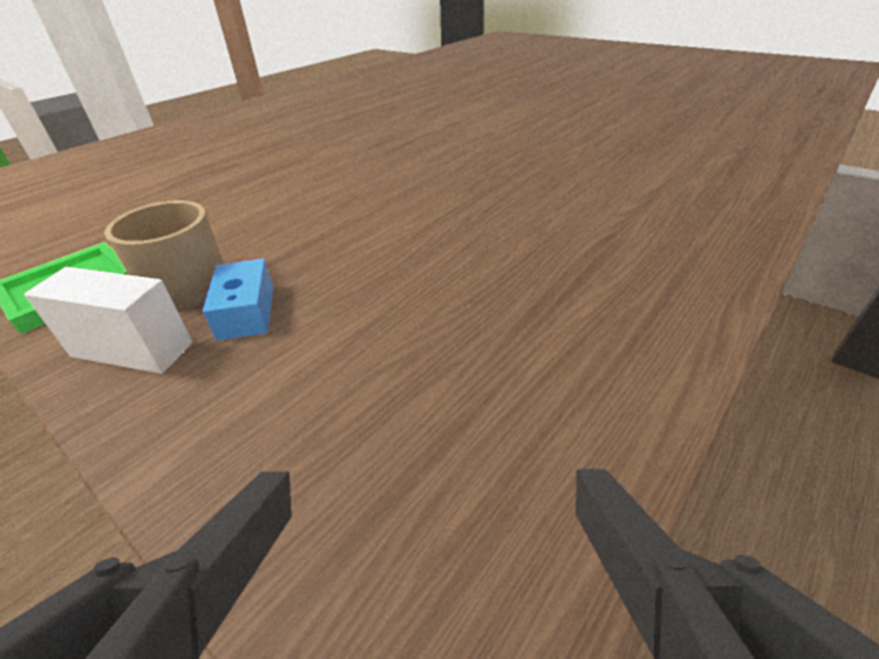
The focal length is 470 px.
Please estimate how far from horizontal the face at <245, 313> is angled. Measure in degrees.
90°
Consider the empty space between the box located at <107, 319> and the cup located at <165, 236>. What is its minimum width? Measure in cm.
3 cm
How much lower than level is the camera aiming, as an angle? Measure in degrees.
40°
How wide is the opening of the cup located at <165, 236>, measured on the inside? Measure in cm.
7 cm
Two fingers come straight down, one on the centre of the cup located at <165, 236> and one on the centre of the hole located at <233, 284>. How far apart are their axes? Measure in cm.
9 cm
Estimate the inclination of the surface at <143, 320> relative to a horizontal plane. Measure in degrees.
90°
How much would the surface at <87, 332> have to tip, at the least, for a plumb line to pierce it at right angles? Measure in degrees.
90°
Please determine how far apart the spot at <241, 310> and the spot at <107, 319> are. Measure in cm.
9 cm
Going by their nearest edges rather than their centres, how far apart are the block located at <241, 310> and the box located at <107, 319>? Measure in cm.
2 cm
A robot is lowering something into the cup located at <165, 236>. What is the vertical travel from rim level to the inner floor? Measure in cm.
7 cm
